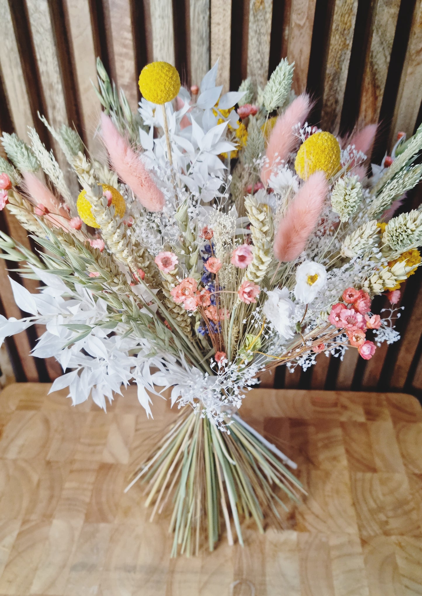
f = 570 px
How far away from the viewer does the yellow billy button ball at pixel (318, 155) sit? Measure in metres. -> It's 0.324 metres away.
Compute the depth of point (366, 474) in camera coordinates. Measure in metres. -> Estimated at 0.472 metres.
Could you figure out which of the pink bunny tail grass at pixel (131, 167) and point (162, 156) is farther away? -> Point (162, 156) is more distant.
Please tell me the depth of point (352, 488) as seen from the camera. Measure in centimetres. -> About 46.2 centimetres from the camera.
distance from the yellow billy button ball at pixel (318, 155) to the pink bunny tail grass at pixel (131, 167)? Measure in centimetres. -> My estimate is 10.6 centimetres.
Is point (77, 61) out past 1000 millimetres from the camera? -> no
